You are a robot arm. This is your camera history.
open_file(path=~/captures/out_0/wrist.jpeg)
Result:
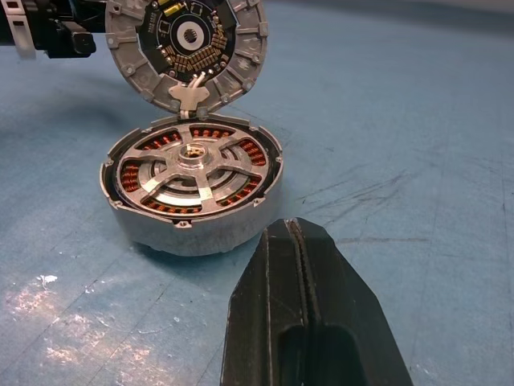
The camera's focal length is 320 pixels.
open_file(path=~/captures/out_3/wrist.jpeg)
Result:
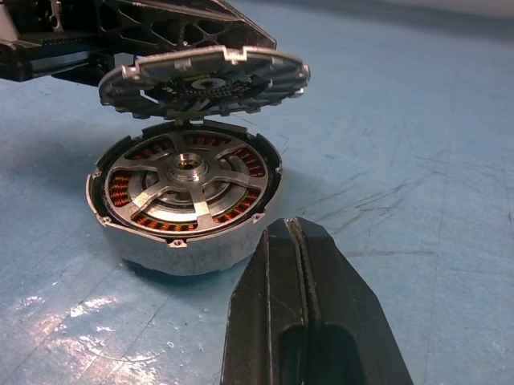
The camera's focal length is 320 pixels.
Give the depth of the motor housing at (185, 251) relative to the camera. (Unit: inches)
5.1 inches
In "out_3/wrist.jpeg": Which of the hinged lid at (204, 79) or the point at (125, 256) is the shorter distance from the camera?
the hinged lid at (204, 79)
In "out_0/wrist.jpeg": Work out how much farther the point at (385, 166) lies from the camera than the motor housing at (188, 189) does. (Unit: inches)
2.7 inches
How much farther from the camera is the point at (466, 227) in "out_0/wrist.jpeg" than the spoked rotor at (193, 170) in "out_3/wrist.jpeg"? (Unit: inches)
1.3 inches
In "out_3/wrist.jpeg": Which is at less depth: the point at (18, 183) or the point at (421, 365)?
the point at (421, 365)
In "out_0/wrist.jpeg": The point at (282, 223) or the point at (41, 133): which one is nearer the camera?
the point at (282, 223)
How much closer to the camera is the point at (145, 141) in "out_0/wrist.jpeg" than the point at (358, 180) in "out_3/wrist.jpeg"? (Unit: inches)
1.2 inches
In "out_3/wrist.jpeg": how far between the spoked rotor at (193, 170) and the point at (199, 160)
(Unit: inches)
0.3 inches
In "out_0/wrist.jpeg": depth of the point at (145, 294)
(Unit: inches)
6.0 inches
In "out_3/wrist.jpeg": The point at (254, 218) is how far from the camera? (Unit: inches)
5.5 inches
